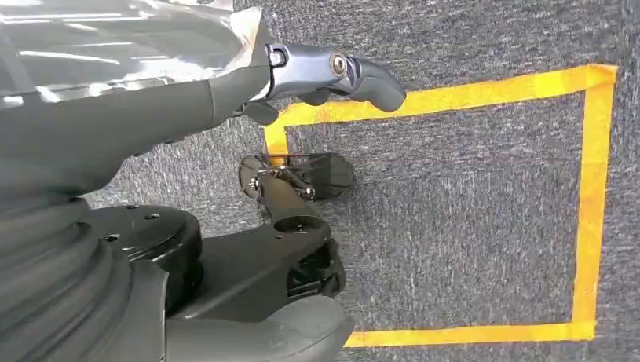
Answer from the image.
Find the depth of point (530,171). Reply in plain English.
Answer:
It's about 21.5 inches away.
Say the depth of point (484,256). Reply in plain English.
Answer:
Its depth is about 23.2 inches.
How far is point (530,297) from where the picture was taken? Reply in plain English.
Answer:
Point (530,297) sits about 23.7 inches away.
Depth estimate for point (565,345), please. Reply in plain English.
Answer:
I'd say 24.4 inches.
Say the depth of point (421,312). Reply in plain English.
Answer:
Approximately 24.8 inches.
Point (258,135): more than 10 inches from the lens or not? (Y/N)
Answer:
Y
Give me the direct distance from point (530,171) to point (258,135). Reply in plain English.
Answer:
approx 17.6 inches
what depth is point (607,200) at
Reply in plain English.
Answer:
It's about 21.5 inches away.
